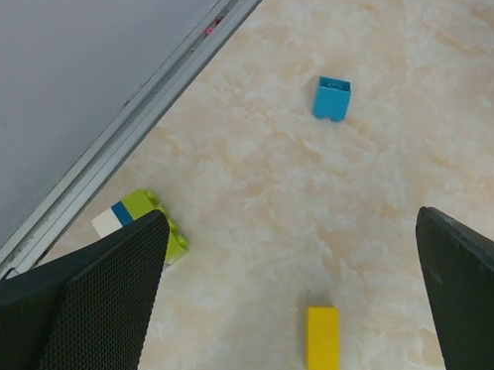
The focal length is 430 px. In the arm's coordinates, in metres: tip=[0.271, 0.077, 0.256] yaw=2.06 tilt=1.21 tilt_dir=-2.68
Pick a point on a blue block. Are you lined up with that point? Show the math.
Blue block: pixel (330, 98)
Going straight down, the gripper lands at: (271, 275)
Gap right in the image: about 0.051 m
Gap up in the image: about 0.158 m
Image right, in the arm's axes = (cos(yaw), sin(yaw)) = (cos(2.06), sin(2.06)) = (-0.470, 0.883)
Image up, in the arm's axes = (-sin(yaw), cos(yaw)) = (-0.883, -0.470)
Move = gap right * image right + gap up * image up = 0.051 * (-0.470, 0.883) + 0.158 * (-0.883, -0.470) = (-0.163, -0.029) m
New position = tip + move = (0.271, 0.077) + (-0.163, -0.029) = (0.108, 0.048) m
Distance to move = sqrt((-0.163)^2 + (-0.029)^2) = 0.166 m
Lined up (within 0.02 m)? 0.166 >= 0.02, so no
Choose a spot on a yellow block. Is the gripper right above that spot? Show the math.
Yellow block: pixel (322, 339)
Going straight down, the gripper lands at: (271, 275)
Gap right in the image: about 0.041 m
Gap up in the image: about -0.051 m
Image right, in the arm's axes = (cos(yaw), sin(yaw)) = (cos(2.06), sin(2.06)) = (-0.470, 0.883)
Image up, in the arm's axes = (-sin(yaw), cos(yaw)) = (-0.883, -0.470)
Move = gap right * image right + gap up * image up = 0.041 * (-0.470, 0.883) + (-0.051) * (-0.883, -0.470) = (0.026, 0.060) m
New position = tip + move = (0.271, 0.077) + (0.026, 0.060) = (0.297, 0.137) m
Distance to move = sqrt(0.026^2 + 0.060^2) = 0.065 m
Lined up (within 0.02 m)? 0.065 >= 0.02, so no
